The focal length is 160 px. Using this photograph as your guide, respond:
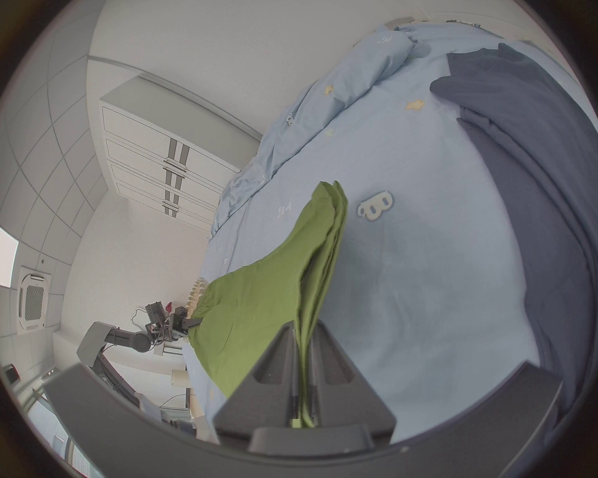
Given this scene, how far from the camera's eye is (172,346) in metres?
2.357

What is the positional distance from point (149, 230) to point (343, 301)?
126.83 inches

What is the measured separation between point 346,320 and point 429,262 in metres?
0.104

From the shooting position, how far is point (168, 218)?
2.147m

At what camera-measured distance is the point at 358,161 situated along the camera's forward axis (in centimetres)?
24.1

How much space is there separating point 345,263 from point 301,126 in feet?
1.448

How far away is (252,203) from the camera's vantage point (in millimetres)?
635

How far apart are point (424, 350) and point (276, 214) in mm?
382

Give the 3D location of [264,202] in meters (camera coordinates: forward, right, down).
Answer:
(0.512, -0.108, -0.123)

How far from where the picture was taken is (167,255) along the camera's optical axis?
2422mm

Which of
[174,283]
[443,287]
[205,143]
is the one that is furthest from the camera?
[174,283]

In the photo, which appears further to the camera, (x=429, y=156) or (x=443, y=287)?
(x=429, y=156)

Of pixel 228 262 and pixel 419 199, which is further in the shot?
pixel 228 262

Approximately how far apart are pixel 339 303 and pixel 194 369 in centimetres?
81.1

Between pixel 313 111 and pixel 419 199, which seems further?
pixel 313 111

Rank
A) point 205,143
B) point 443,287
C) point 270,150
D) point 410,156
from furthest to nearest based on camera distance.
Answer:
1. point 205,143
2. point 270,150
3. point 410,156
4. point 443,287

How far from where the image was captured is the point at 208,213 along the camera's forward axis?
190.1 centimetres

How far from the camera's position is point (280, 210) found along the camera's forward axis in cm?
39.4

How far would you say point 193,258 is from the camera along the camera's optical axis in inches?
103.72

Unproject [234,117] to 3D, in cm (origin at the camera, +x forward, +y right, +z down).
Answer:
(126.0, -60.9, -117.5)

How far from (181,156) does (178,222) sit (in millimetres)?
1521

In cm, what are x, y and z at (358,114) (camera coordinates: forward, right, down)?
(29.1, 13.6, -28.1)

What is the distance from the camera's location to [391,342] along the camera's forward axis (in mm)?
120
